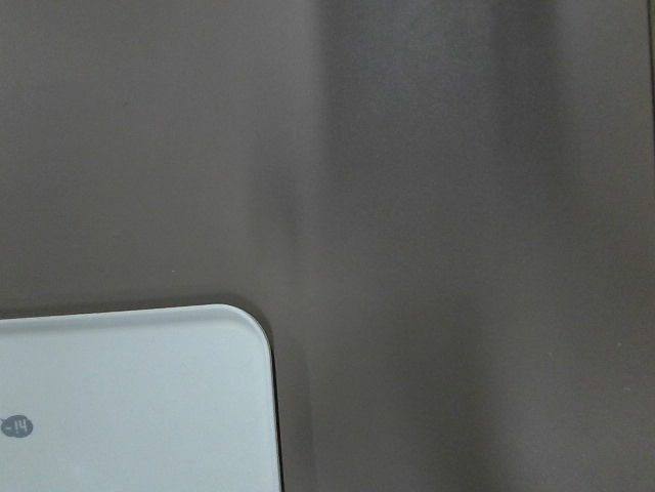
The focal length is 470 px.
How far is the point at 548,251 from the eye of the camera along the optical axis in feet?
0.912

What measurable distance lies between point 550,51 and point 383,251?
0.507 feet

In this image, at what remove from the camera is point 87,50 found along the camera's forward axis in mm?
348

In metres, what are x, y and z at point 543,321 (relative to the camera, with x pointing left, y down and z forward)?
(-0.126, 0.045, 0.277)

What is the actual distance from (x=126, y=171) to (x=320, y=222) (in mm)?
148

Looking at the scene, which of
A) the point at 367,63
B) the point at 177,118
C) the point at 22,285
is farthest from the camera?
the point at 22,285

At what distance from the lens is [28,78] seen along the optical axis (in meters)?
0.358

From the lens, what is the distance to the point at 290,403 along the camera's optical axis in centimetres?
30.8

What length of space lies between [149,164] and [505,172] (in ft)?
0.780

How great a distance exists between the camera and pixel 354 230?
11.90 inches

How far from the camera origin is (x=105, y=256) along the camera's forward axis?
340mm

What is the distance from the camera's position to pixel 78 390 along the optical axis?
0.341 metres

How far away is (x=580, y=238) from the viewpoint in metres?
0.274

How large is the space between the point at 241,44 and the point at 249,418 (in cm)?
25.1

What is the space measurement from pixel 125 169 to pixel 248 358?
160 mm

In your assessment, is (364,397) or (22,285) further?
(22,285)

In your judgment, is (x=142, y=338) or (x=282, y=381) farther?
(x=142, y=338)

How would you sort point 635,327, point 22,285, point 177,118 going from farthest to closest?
point 22,285
point 177,118
point 635,327

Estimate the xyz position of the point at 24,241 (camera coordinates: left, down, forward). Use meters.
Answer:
(0.229, -0.002, 0.355)

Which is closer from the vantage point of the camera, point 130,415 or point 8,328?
point 130,415

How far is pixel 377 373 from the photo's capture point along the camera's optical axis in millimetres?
297

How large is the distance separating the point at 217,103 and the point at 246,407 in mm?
206

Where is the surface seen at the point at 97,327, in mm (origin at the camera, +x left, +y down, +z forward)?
(165, 59, 338)
